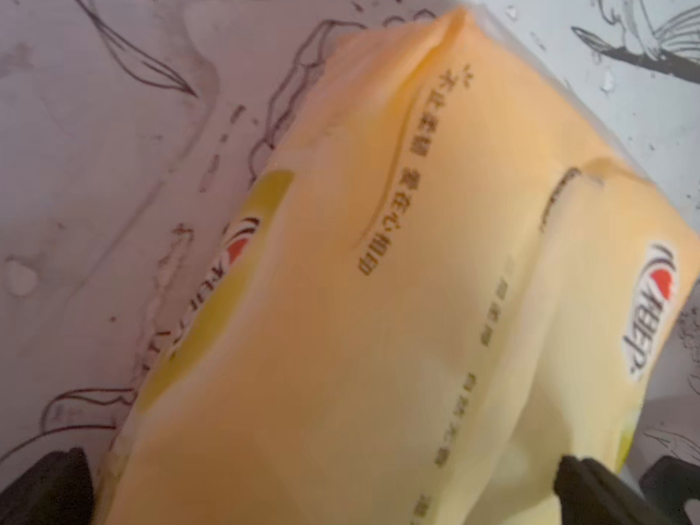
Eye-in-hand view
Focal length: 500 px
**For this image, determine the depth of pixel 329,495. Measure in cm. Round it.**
8cm

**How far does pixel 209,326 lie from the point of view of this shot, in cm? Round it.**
8cm

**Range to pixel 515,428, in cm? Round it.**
10cm

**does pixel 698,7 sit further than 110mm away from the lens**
yes

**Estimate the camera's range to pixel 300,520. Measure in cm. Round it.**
8cm

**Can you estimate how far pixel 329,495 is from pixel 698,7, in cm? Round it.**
20cm

